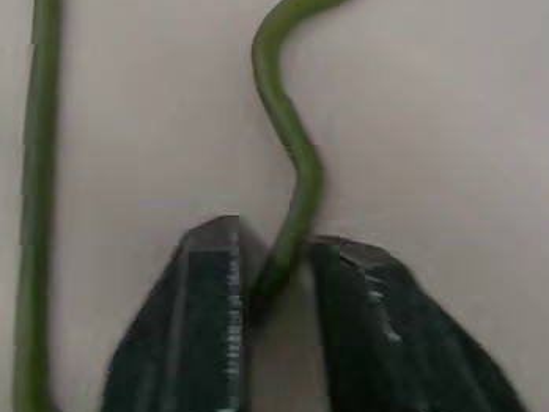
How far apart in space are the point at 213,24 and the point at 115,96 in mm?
24

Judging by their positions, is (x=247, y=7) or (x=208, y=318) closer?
(x=208, y=318)

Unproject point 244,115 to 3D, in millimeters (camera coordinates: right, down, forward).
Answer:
(-6, -17, 116)

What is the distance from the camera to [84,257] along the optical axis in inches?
4.12

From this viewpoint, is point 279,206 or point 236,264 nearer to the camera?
point 236,264

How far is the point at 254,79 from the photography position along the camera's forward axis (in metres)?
0.12

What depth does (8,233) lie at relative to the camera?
0.10 m

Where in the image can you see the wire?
[287, 142]

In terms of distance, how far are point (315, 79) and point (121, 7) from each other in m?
0.04

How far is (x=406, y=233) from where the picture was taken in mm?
116

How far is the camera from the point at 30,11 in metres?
0.11

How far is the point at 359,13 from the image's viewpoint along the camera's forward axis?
126mm

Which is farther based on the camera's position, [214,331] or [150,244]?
[150,244]

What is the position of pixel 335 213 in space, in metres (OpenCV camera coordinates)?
(0.011, 0.001, 0.114)

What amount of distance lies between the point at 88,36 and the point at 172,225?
39 millimetres

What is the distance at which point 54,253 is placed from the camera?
0.10 meters

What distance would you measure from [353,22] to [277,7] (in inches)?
0.62

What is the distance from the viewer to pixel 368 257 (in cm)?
8.4
